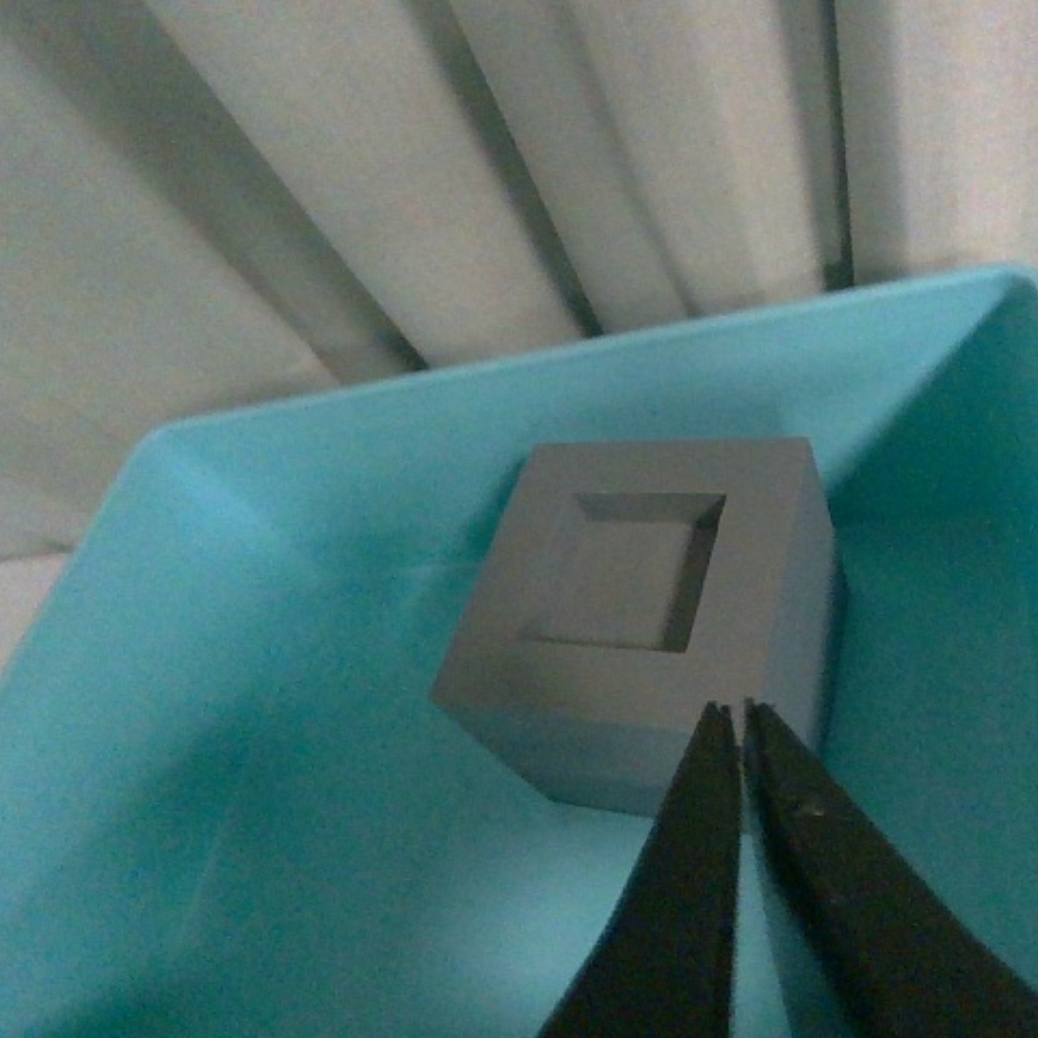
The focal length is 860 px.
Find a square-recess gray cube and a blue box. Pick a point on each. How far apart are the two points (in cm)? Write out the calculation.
Square-recess gray cube: pixel (662, 578), depth ~ 23.7 cm
Blue box: pixel (221, 822), depth ~ 34.2 cm
Difference across the image ~ 20.1 cm
Depth difference = 34.2 - 23.7 = 10.5 cm
Total distance = sqrt(difference across the image**2 + depth difference**2) = sqrt(20.1**2 + 10.5**2) = 22.7 cm
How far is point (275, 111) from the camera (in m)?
0.221
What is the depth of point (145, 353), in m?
0.324
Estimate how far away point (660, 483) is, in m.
0.251
